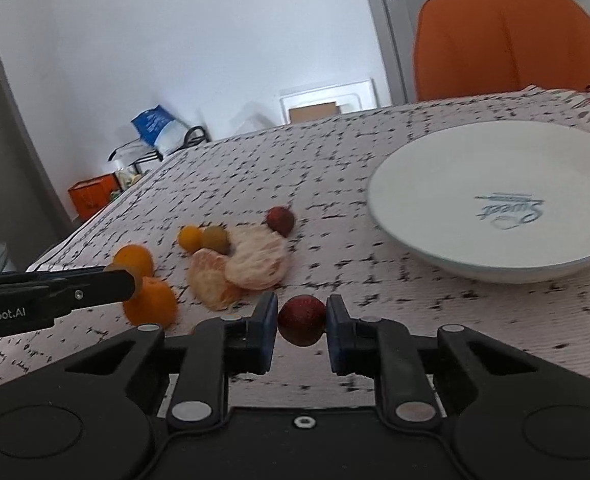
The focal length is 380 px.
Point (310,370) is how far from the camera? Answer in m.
0.20 m from the camera.

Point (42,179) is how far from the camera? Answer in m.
2.37 m from the camera.

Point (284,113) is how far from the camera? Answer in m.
1.83 m from the camera.

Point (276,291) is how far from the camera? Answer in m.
0.26 m from the camera.

